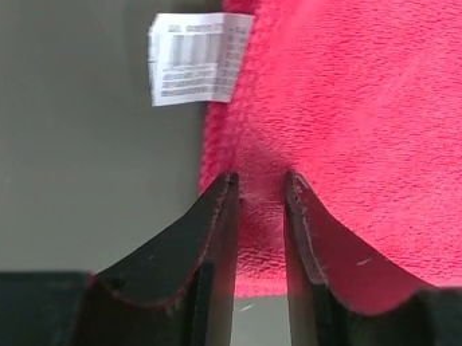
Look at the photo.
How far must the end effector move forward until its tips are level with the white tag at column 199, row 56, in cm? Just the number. 1.7
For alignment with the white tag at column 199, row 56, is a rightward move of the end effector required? No
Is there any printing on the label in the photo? Yes, the label has printing on it.
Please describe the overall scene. A bright pinkish-red cloth with a fuzzy texture lies on a plain grey surface, and a white printed tag sticks out from its left edge. Two dark gripper fingers extend from the bottom of the view over the cloth.
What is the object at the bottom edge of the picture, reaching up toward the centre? A dark two-fingered gripper
